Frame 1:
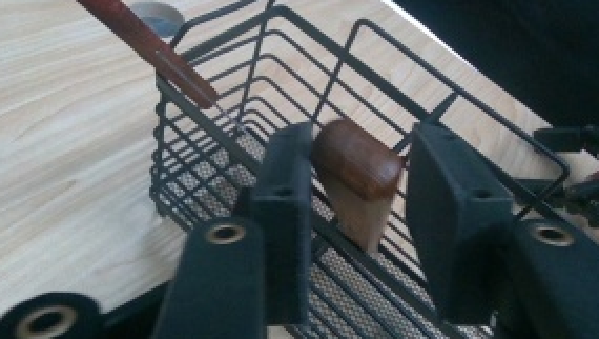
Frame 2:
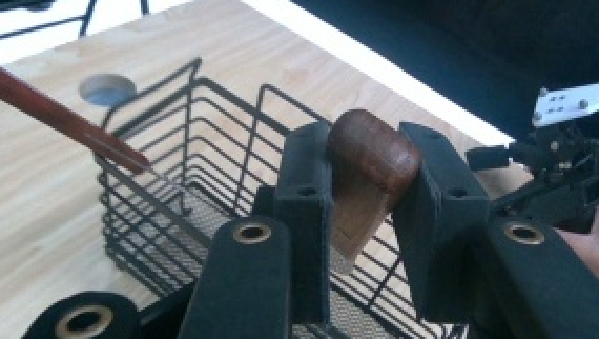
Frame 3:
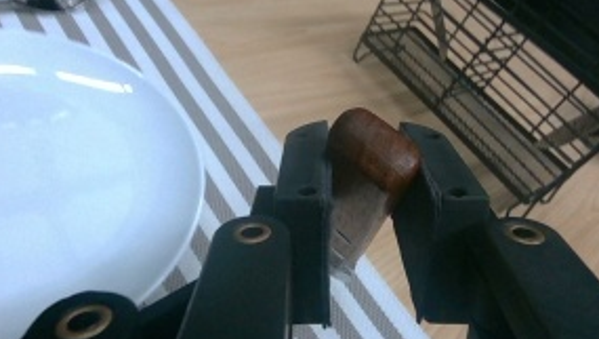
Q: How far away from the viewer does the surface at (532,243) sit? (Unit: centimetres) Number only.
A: 6.8
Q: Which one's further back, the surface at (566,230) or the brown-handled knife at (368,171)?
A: surface at (566,230)
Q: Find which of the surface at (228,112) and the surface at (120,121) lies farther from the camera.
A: surface at (228,112)
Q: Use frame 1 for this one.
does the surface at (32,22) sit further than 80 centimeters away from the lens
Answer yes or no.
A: no
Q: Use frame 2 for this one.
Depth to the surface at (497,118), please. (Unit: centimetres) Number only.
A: 128.4
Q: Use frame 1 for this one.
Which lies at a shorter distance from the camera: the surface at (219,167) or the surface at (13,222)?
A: surface at (13,222)
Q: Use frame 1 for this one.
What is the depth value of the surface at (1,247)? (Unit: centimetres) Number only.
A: 24.9
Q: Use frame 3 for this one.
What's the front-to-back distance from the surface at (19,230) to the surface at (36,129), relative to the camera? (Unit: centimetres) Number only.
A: 3.5
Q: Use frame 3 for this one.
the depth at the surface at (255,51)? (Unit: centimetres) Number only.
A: 38.2
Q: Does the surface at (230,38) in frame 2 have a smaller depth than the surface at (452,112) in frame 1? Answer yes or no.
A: no
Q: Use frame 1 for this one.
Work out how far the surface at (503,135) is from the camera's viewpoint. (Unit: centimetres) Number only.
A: 43.0
